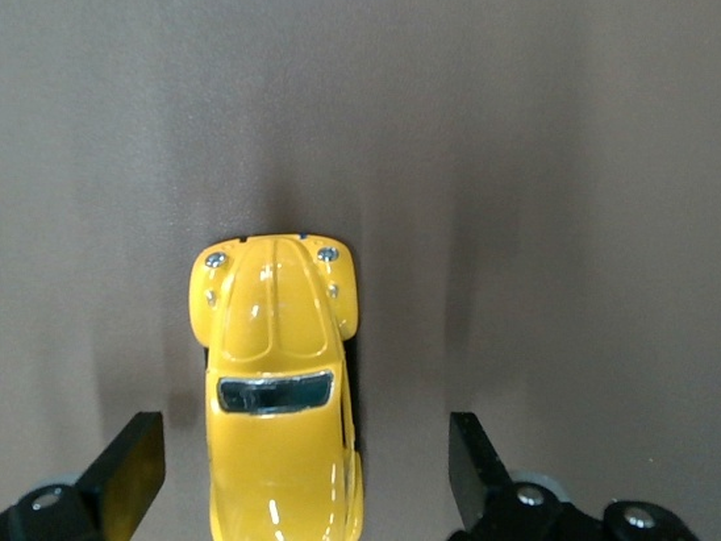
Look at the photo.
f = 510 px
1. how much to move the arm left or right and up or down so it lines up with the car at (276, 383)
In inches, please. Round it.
Left by 0 inches, up by 1 inch.
